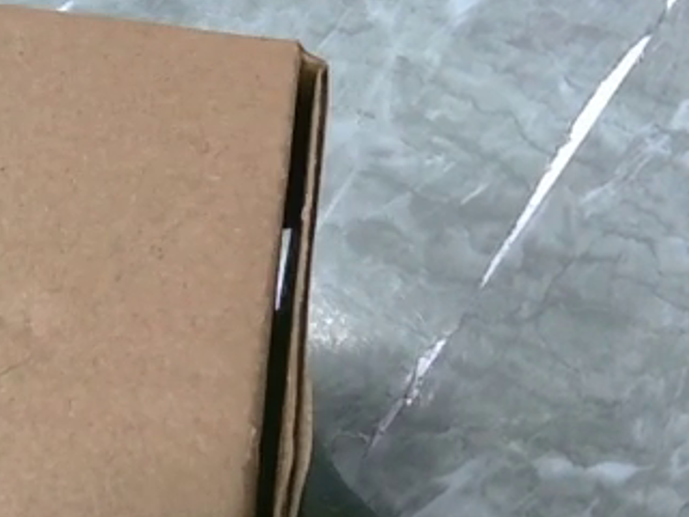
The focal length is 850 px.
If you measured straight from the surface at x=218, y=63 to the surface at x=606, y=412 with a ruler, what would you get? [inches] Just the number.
5

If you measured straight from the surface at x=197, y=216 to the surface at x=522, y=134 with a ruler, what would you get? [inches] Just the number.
5

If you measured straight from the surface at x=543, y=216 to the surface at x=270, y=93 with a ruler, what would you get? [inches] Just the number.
4

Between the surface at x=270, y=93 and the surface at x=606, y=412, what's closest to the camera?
surface at x=270, y=93

